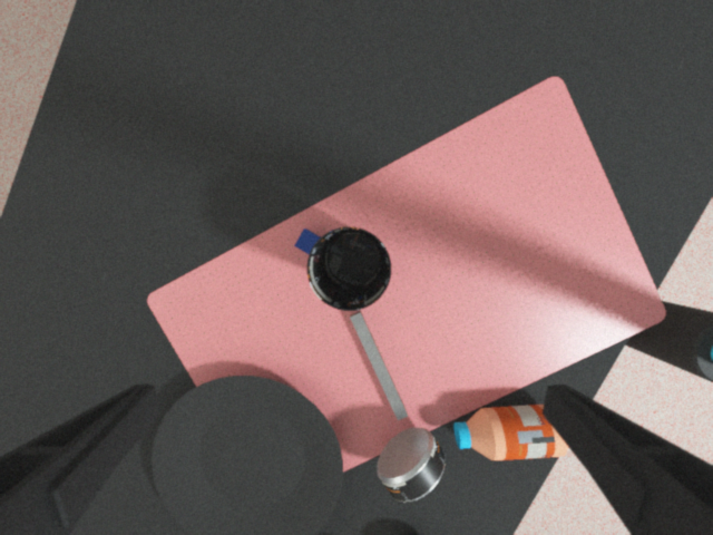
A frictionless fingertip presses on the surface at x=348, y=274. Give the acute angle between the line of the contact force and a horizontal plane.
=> 90 degrees.
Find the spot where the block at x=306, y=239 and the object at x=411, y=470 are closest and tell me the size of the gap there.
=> 27 centimetres.
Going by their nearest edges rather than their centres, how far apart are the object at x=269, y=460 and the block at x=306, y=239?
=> 17 centimetres.
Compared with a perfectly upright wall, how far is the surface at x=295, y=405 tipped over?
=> 66 degrees.
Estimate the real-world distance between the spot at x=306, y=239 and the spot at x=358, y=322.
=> 13 centimetres.
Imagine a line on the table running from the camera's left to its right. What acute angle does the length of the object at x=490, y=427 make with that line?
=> 5 degrees.
